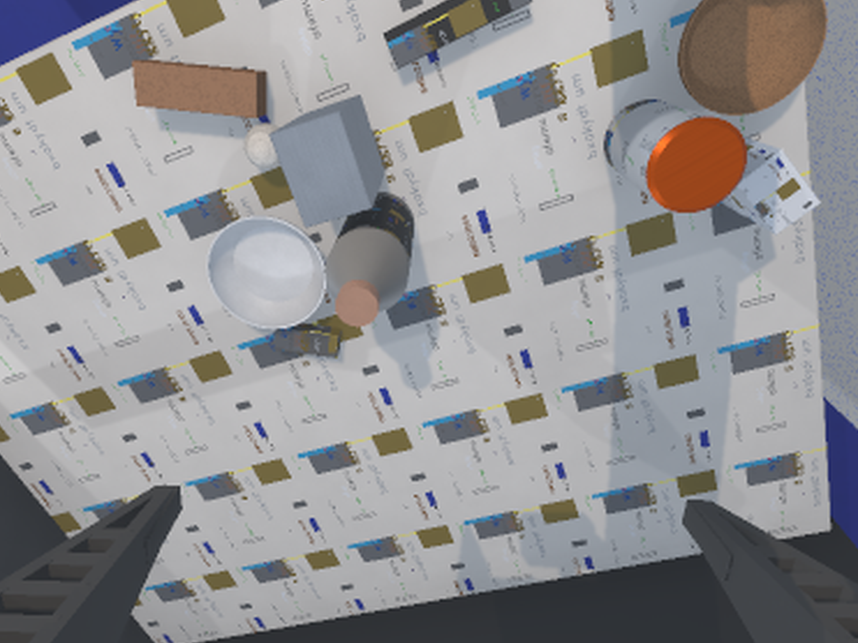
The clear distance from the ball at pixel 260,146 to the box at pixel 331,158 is 1.9 cm.
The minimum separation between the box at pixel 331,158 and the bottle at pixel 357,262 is 1.4 cm.
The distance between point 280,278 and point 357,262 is 19.1 cm.
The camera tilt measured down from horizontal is 63 degrees.
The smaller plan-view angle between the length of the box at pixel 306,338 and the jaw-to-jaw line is 5 degrees.
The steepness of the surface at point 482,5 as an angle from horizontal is 0 degrees.
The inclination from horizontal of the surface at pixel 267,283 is 0 degrees.
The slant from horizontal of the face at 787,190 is 0 degrees.
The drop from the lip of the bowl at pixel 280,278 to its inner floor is 2.6 cm.
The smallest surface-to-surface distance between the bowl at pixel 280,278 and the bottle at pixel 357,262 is 2.5 cm.
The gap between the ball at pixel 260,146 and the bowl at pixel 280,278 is 4.2 cm.
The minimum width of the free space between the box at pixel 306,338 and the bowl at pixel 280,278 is 1.2 cm.
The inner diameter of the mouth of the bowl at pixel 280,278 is 11.3 cm.
